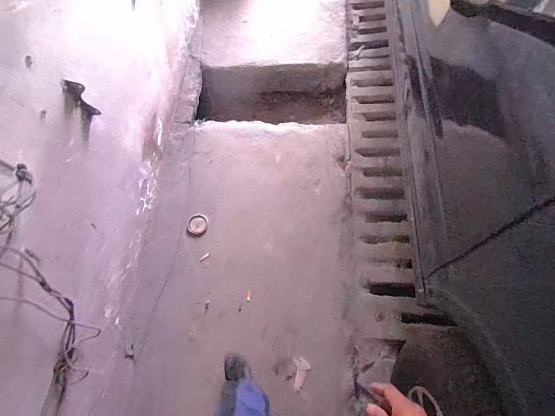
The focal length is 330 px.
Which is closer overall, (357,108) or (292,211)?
(292,211)

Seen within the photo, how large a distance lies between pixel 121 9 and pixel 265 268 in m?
1.20

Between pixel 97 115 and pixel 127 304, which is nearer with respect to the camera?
pixel 97 115

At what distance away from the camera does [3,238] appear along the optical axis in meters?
0.69

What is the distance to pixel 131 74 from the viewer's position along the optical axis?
4.360 feet

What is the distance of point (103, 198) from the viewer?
3.780 feet

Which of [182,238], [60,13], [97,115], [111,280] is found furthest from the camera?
[182,238]

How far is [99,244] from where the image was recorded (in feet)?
3.74

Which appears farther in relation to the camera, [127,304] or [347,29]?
[347,29]

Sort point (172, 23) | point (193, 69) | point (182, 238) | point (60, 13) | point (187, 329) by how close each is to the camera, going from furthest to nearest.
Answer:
point (193, 69) > point (172, 23) > point (182, 238) > point (187, 329) > point (60, 13)

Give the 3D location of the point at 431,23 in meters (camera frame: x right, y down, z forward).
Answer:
(0.432, -0.522, 0.994)

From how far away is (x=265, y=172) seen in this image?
169.3 centimetres

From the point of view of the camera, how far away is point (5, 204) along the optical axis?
67.0cm

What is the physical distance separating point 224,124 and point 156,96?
1.287 ft

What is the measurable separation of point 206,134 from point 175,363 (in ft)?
3.81

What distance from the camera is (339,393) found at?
3.999 ft

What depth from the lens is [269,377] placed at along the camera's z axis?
1.25 meters

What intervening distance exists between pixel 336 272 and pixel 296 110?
1199 millimetres

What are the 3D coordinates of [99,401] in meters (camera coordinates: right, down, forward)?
(-0.658, 0.715, 1.123)

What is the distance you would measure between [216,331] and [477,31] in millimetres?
1290

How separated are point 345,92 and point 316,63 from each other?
26.0 cm

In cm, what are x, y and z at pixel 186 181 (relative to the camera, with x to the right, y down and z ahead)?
(-46.6, -13.0, 162.6)

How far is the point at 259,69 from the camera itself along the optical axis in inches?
83.32
